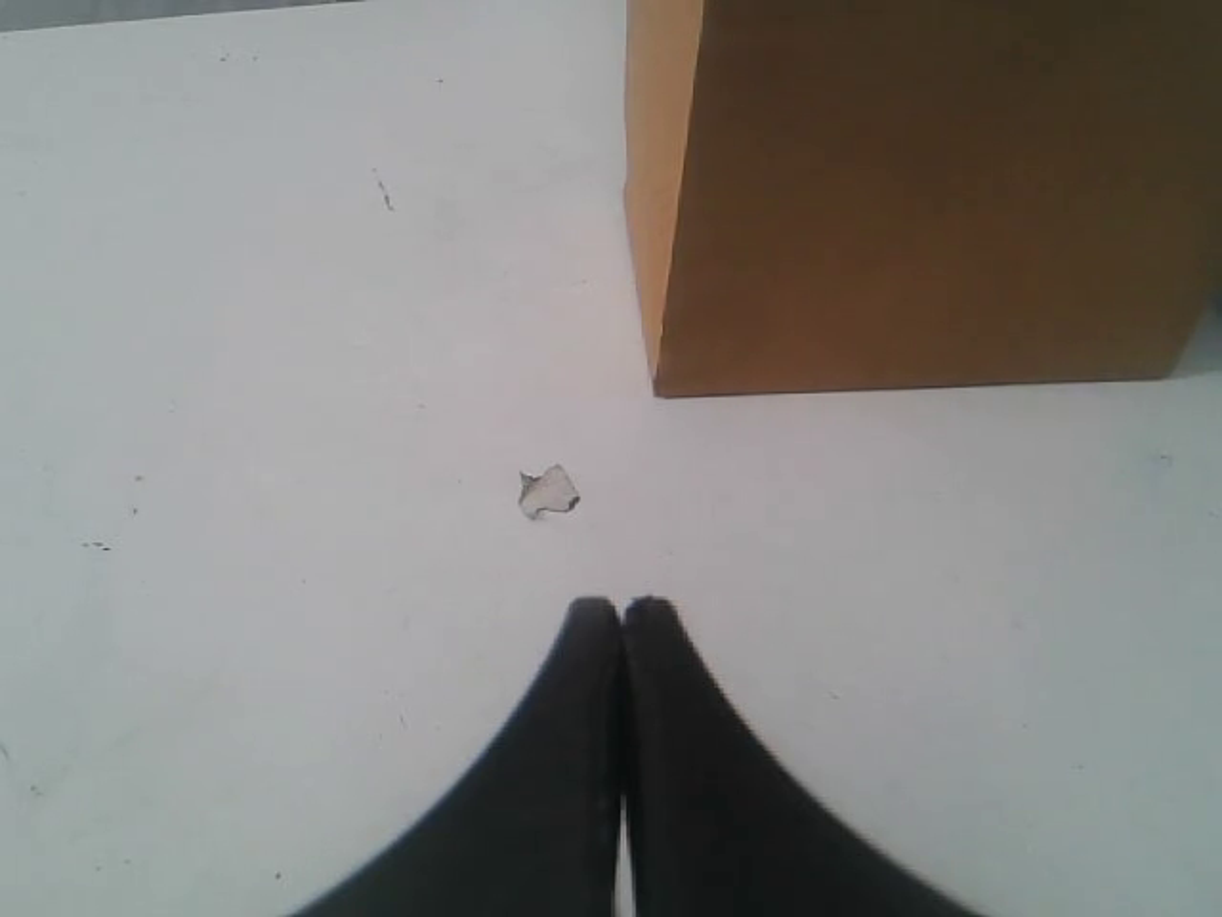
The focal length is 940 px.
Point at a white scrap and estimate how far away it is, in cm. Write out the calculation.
Pixel: (548, 490)
Opposite edges: (518, 498), (576, 485)
Size in the image = √((576 − 518)² + (498 − 485)²) = 59 px
True size ≈ 2.1 cm
Distance = focal length × true size ÷ size in the image = 940 × 2.1 ÷ 59 = 33.5 cm
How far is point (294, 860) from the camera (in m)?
0.241
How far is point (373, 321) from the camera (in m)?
0.417
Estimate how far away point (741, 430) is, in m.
0.366
